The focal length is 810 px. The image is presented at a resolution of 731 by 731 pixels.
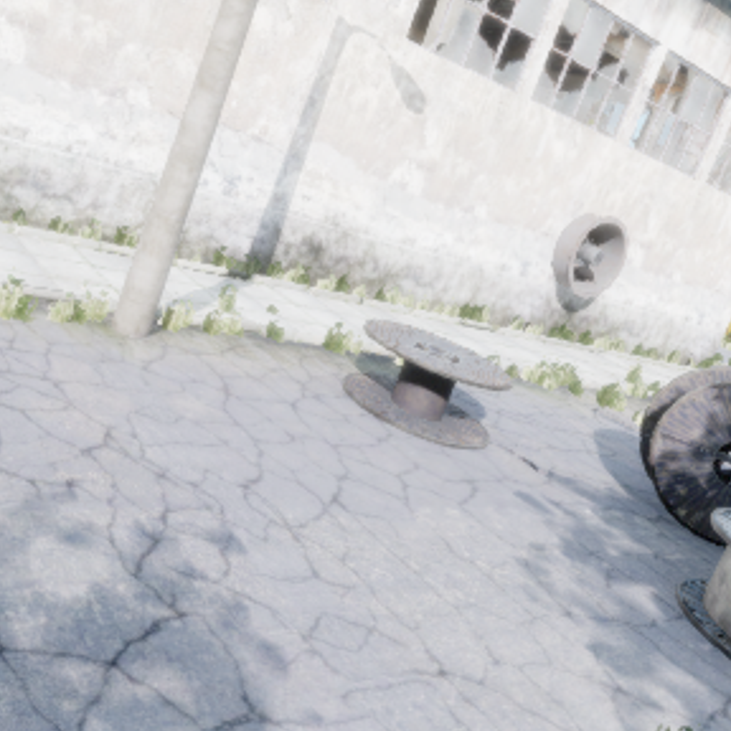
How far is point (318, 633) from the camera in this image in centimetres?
575

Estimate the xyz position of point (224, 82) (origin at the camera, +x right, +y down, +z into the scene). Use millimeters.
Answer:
(-1658, -3336, 9008)

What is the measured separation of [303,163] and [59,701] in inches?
500

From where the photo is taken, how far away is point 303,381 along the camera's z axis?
10.7 meters

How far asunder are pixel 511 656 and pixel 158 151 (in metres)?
10.4

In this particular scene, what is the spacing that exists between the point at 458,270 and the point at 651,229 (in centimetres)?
720

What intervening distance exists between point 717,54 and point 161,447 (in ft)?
67.7

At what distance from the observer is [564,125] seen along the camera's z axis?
19620mm

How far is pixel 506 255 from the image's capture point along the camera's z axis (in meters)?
20.3

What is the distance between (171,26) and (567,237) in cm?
1200

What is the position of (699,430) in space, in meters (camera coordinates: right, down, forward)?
(4.03, 0.68, 10.76)

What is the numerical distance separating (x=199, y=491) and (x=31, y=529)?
5.45 ft

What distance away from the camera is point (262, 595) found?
5.88 metres

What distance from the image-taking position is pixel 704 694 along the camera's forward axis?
7.22 meters

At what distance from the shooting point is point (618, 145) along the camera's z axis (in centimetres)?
2112

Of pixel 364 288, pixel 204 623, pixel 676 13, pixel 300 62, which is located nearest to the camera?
pixel 204 623

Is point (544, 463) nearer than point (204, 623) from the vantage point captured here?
No

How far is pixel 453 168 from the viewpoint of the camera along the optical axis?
59.2 feet

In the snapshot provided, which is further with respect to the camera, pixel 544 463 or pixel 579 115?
pixel 579 115

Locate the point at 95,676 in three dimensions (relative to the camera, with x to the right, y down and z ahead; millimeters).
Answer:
(-1474, 1631, 4514)

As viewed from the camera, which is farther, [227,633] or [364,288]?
[364,288]

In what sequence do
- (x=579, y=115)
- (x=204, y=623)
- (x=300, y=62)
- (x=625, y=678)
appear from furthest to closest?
(x=579, y=115) > (x=300, y=62) > (x=625, y=678) > (x=204, y=623)

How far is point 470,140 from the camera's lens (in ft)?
59.0
